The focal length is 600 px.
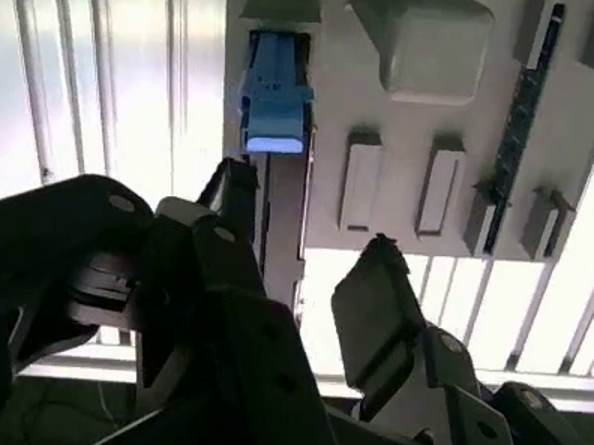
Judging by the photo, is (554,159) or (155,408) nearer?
(155,408)

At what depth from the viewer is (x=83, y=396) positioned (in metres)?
1.508

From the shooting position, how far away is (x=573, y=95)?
1.088 feet

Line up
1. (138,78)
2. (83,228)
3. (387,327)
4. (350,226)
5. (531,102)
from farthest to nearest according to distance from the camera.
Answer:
1. (350,226)
2. (138,78)
3. (531,102)
4. (387,327)
5. (83,228)

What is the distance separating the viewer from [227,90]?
0.329m

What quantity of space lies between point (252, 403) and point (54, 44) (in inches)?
11.94

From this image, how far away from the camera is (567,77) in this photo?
326 mm

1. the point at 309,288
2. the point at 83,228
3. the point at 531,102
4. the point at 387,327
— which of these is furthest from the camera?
the point at 309,288

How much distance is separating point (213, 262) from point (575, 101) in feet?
0.961

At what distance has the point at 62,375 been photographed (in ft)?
1.412

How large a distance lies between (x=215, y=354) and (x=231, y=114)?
26.4cm

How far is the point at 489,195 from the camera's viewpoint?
1.141 feet

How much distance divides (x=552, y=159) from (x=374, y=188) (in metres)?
0.103

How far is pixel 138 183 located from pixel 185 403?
0.979ft

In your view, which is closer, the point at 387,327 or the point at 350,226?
the point at 387,327

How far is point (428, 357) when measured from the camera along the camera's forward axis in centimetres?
11.3

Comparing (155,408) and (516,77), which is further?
(516,77)

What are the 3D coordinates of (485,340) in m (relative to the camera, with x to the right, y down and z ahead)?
(0.133, 0.084, 0.422)

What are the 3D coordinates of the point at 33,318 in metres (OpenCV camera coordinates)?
(-0.041, 0.015, 0.089)

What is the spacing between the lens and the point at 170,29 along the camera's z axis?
0.319m

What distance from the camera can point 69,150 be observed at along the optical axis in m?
0.350

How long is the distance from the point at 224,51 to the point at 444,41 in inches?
6.72

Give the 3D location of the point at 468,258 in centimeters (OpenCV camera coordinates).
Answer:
(10.7, 2.3, 37.9)
